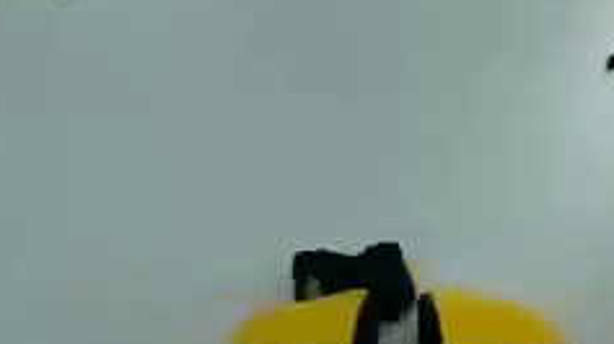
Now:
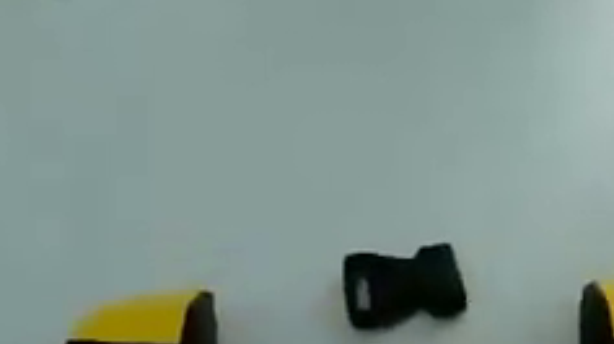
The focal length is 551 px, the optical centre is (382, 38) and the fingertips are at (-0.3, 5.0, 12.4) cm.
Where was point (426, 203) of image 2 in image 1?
[387, 207]
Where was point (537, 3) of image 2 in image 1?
[520, 31]
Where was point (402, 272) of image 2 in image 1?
[349, 270]
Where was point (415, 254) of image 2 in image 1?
[362, 252]
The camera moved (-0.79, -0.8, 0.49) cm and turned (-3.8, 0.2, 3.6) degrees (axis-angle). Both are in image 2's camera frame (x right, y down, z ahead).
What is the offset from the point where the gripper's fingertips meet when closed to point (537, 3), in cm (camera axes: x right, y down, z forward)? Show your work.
Match in image 1: (520, 31)
Lens distortion: too large to triangulate
Estimated depth ≈ 29.4 cm
Right of the camera ≈ 8.6 cm
Down from the camera ≈ -1.9 cm
Offset = (right, down, depth) − fingertips = (8.6, -1.9, 29.4) − (-0.3, 5.0, 12.4) = (8.9, -6.9, 17.0) cm
Between the fingers? no
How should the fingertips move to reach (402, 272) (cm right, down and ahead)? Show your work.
Match in image 1: (349, 270)
Lens distortion: significant, but it mostly cancels in the depth
Without the rotation = (349, 270) rotated by (3.8, -0.2, -3.6) degrees = (361, 230)
Disparity in y = 230 − 272 = -42 px
Pixels from centre = 230 − 38 = 192 px
Depth = (focal length × move down − pixels from centre × move ahead) / disparity = (551 × (-0.8) − 192 × 0.49) / (-42) = (-440.8 − 94.08) / (-42) = -534.88 / (-42) = 12.7 cm
Right of the camera ≈ 0.5 cm
Down from the camera ≈ 5.8 cm
Offset = (right, down, depth) − fingertips = (0.5, 5.8, 12.7) − (-0.3, 5.0, 12.4) = (0.8, 0.8, 0.3) cm
Between the fingers? yes
